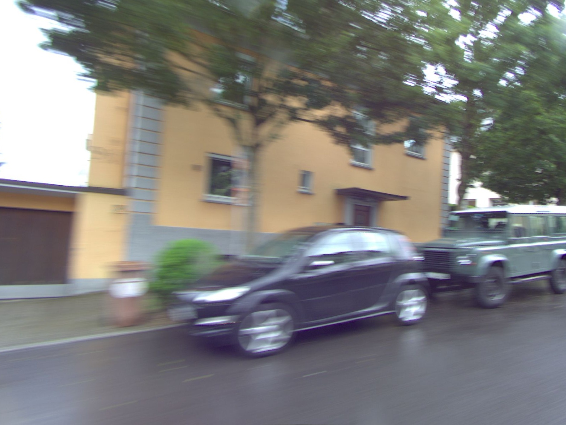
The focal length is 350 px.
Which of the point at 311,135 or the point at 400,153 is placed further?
the point at 400,153

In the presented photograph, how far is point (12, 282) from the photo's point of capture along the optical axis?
8.85 metres

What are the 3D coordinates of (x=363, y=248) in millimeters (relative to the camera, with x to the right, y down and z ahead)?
(1377, 576, 5835)

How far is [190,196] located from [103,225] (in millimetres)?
2225

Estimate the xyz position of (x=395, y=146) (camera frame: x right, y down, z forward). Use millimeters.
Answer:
(4574, -2575, 13908)

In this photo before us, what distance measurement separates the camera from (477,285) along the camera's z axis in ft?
20.5

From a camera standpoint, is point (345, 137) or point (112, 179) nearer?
point (345, 137)

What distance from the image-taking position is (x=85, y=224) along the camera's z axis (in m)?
8.61

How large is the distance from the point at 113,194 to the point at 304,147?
588cm

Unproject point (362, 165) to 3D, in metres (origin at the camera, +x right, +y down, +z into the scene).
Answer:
(3.00, -1.71, 12.98)

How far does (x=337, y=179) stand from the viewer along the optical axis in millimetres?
12355

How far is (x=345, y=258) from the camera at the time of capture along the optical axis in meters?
5.22

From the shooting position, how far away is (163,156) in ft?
31.2

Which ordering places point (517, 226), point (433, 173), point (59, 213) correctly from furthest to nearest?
point (433, 173), point (59, 213), point (517, 226)

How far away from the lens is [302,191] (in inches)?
459

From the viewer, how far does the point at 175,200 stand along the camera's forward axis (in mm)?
9662

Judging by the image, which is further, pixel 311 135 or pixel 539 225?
pixel 311 135

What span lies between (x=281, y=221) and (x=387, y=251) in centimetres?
609

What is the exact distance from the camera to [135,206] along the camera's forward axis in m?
9.13

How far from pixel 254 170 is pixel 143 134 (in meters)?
3.82

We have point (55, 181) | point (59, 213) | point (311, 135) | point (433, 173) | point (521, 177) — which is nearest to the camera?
point (55, 181)

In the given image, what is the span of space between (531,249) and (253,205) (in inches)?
239

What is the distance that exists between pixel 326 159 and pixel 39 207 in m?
8.35
